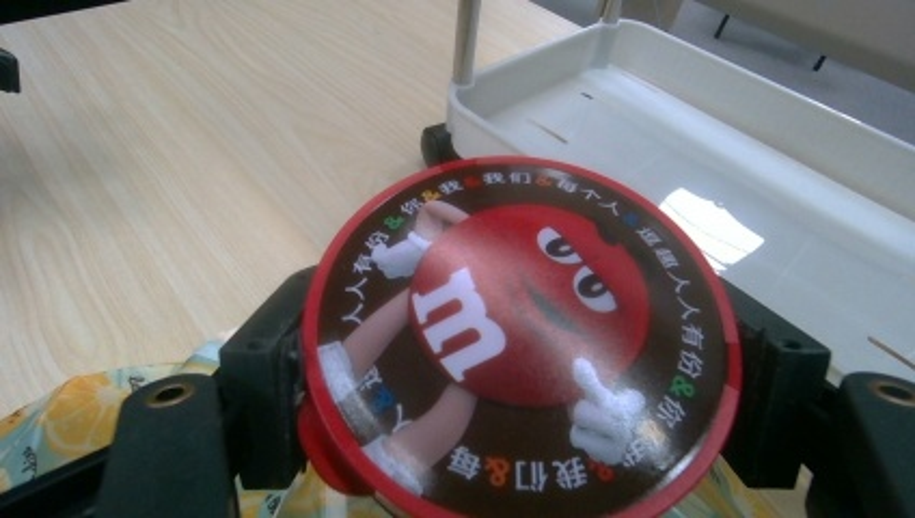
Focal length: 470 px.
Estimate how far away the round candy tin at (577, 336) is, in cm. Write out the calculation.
Physical size ≈ 6.7 cm
Opposite edges: (303, 336), (734, 336)
Size in the image = 734 - 303 = 431 px
Depth = focal length × physical size / size in the image = 470 × 6.7 / 431 = 7.3 cm
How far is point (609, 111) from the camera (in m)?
0.352
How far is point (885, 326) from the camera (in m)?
0.245
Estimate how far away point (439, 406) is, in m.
0.066
